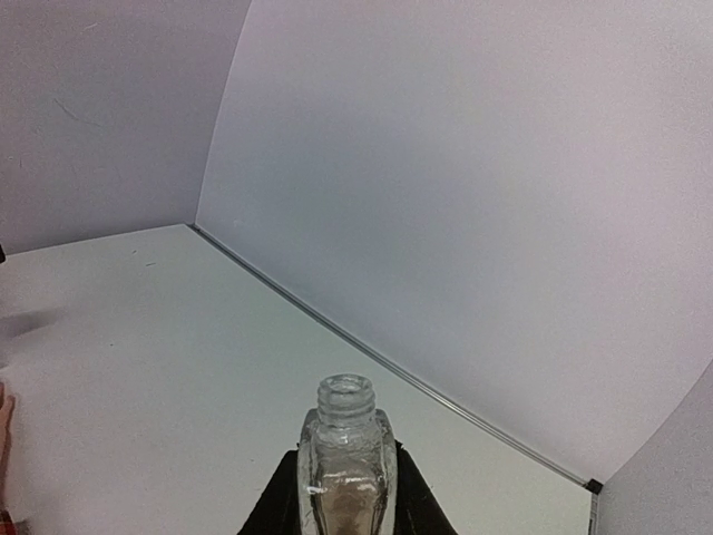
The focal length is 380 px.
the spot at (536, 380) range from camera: 0.591 metres.
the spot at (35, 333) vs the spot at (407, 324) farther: The spot at (407, 324).
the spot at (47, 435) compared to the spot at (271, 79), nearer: The spot at (47, 435).
